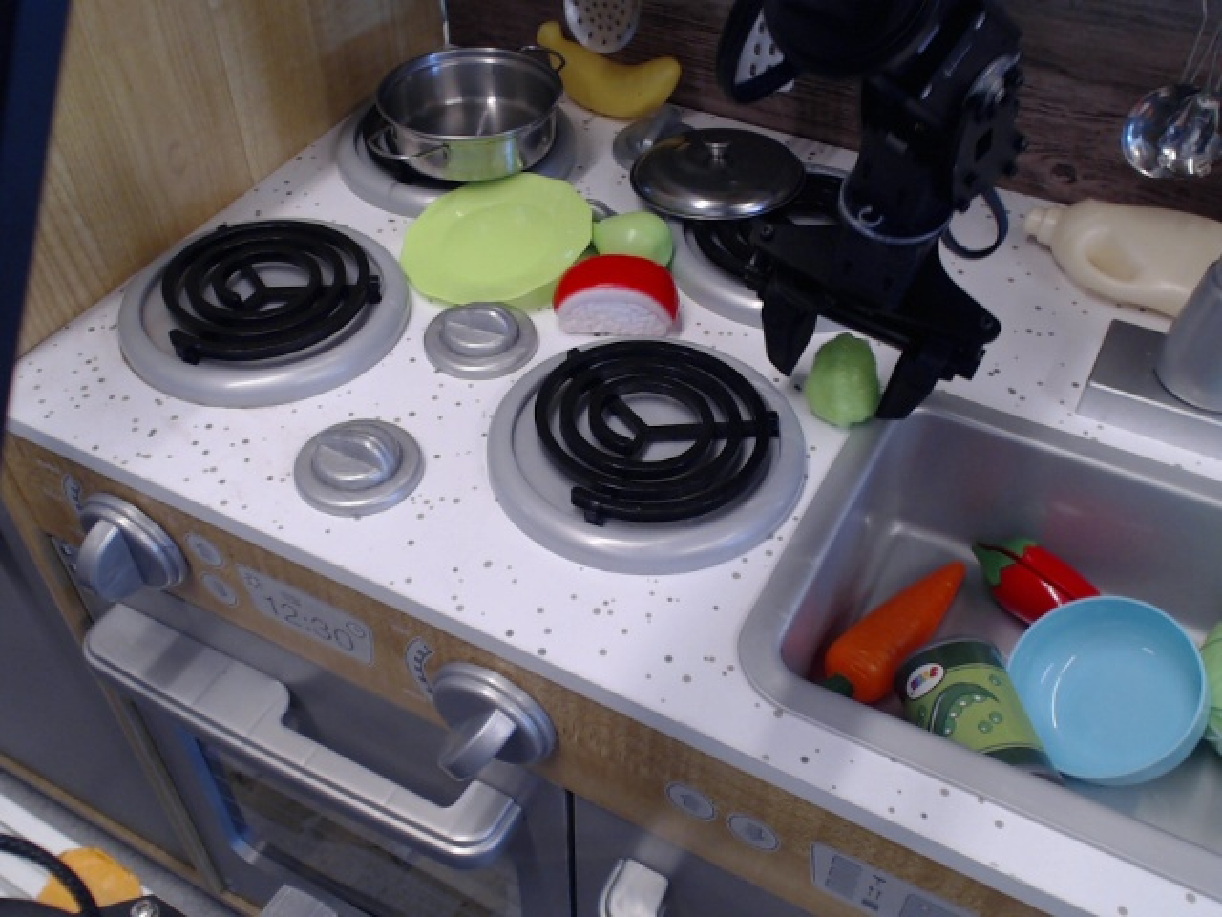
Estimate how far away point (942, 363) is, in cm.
45.0
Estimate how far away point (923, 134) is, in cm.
38.1
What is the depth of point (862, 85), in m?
0.38
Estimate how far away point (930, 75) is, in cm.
32.7
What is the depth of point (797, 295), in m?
0.47
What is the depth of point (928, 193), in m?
0.39
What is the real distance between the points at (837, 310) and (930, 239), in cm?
6.9
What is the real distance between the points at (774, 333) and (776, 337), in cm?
0.2
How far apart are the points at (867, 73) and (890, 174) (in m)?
0.10
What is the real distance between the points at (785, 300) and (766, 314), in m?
0.01
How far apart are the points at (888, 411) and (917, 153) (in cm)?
14.1
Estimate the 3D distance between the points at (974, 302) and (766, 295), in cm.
8.1
